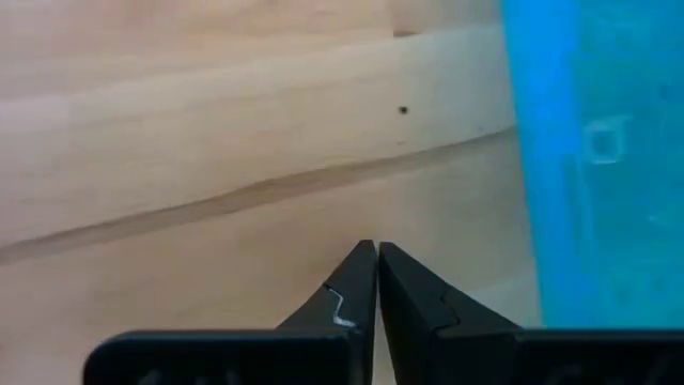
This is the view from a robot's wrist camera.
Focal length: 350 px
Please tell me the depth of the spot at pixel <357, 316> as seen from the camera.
approx. 62 millimeters
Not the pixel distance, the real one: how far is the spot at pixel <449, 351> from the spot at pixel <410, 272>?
approx. 31 millimeters
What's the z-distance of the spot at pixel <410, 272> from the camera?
approx. 82 millimeters
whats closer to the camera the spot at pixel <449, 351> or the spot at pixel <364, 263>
the spot at pixel <449, 351>
